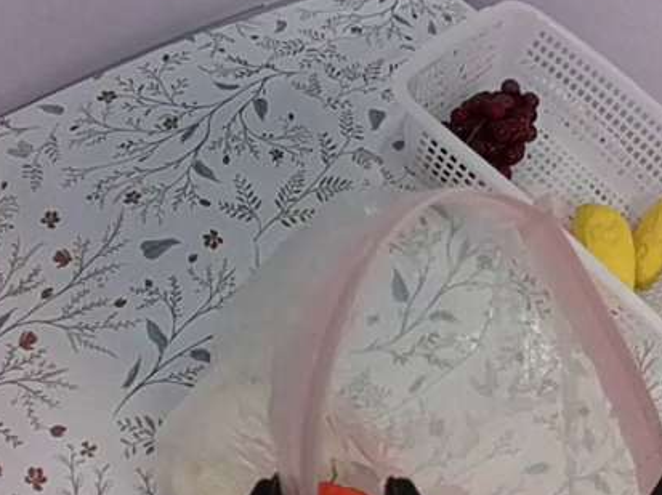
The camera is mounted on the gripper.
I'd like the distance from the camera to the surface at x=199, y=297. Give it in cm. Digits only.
42.0
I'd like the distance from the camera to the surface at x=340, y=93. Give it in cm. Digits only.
55.8
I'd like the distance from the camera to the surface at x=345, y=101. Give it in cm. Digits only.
55.3
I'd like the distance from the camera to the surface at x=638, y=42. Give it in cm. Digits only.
58.6
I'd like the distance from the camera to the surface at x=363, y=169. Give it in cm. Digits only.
51.3
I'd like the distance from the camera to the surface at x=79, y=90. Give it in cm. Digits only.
49.4
